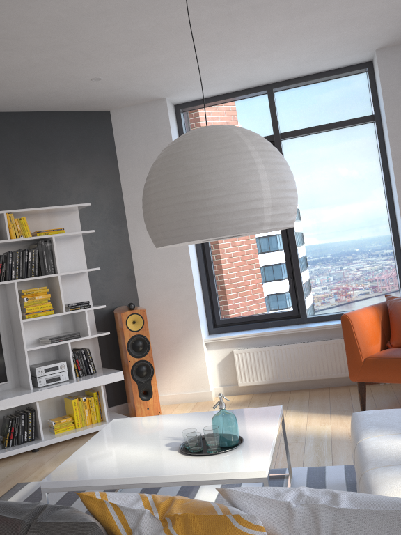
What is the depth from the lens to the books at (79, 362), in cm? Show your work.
Opposite edges: (74, 348), (83, 376)
Actual size parallel to the image plane: about 26.9 cm
Size in pixels = sqrt((83 - 74)^2 + (376 - 348)^2) = 29 px
Focal length: about 620 px
Distance from the camera = focal length * actual size / size in pixels = 620 * 26.9 / 29 = 575.1 cm
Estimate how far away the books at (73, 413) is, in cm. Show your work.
Opposite edges: (70, 396), (75, 428)
Actual size parallel to the image plane: about 28.8 cm
Size in pixels = sqrt((75 - 70)^2 + (428 - 396)^2) = 32 px
Distance from the camera = focal length * actual size / size in pixels = 620 * 28.8 / 32 = 558.0 cm
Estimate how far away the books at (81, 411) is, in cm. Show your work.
Opposite edges: (78, 395), (84, 426)
Actual size parallel to the image plane: about 28.4 cm
Size in pixels = sqrt((84 - 78)^2 + (426 - 395)^2) = 32 px
Distance from the camera = focal length * actual size / size in pixels = 620 * 28.4 / 32 = 550.2 cm
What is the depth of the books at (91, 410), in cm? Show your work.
Opposite edges: (90, 395), (95, 423)
Actual size parallel to the image plane: about 25.8 cm
Size in pixels = sqrt((95 - 90)^2 + (423 - 395)^2) = 28 px
Distance from the camera = focal length * actual size / size in pixels = 620 * 25.8 / 28 = 571.3 cm
